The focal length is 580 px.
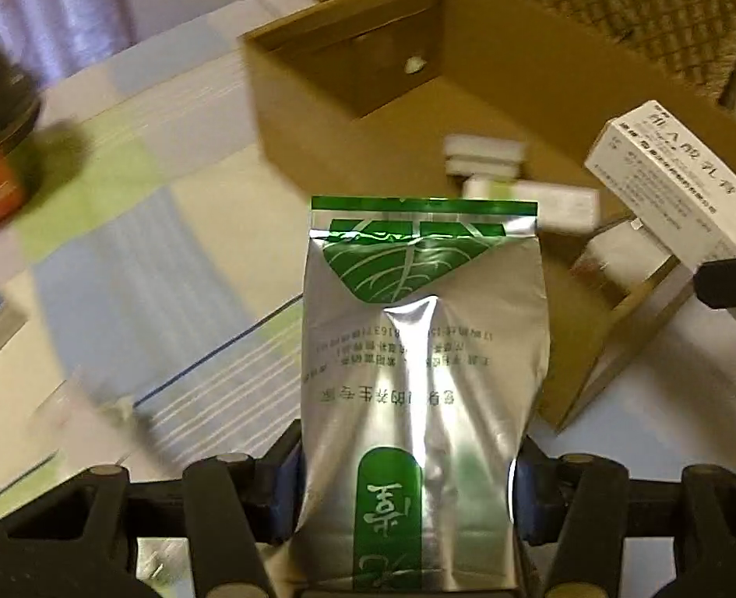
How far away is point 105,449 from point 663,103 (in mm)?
434

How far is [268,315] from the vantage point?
40.4 centimetres

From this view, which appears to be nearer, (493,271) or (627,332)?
(493,271)

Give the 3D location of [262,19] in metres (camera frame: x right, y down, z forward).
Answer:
(-0.137, -0.347, 0.659)

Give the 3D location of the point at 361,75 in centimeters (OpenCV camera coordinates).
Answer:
(-0.7, -19.7, 48.9)

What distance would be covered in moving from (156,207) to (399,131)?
22.6 centimetres

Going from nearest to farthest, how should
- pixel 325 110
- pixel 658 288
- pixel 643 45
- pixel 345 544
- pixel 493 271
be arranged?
pixel 345 544 < pixel 493 271 < pixel 658 288 < pixel 325 110 < pixel 643 45

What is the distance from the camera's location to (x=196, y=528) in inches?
3.07

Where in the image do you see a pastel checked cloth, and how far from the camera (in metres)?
[124,231], 0.454 metres

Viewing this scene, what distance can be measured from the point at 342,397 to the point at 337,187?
279 millimetres

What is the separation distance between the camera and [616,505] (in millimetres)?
81

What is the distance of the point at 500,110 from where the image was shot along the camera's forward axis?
1.711 ft

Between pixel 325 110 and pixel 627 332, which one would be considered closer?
pixel 627 332

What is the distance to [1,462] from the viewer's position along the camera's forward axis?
336 mm

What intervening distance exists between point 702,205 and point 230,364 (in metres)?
0.300

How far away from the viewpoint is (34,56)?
124.5 cm

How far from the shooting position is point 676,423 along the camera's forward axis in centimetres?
33.7

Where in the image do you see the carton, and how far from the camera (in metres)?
[692, 200], 0.188 metres

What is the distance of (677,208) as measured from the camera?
0.195 meters
